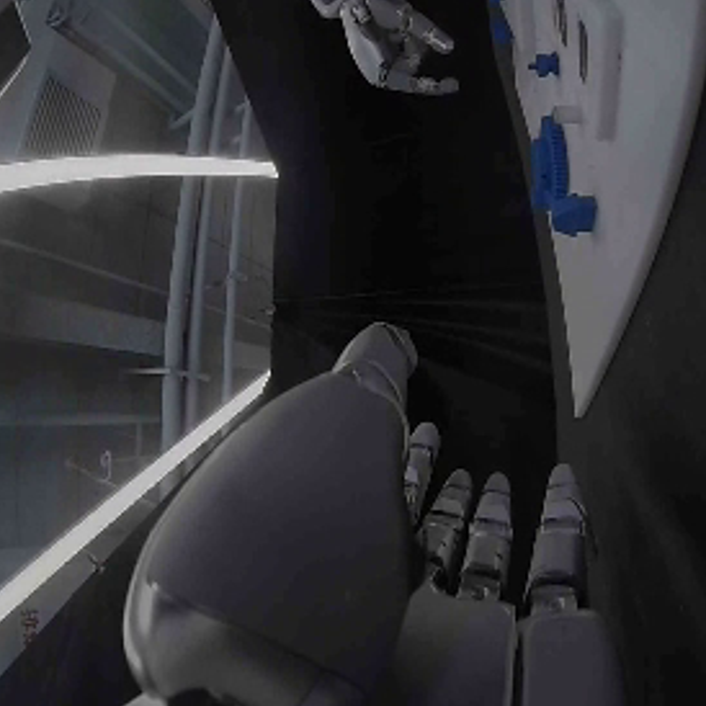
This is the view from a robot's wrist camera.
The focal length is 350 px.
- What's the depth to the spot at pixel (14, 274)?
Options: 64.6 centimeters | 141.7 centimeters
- 141.7 centimeters
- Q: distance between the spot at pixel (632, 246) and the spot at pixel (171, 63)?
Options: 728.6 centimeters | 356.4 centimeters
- 356.4 centimeters
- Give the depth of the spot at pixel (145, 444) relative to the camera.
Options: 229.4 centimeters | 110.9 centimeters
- 229.4 centimeters
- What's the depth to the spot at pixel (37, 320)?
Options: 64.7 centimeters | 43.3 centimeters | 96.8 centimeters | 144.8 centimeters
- 144.8 centimeters
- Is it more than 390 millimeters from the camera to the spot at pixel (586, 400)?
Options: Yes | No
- No
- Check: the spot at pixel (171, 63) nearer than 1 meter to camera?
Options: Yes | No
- No
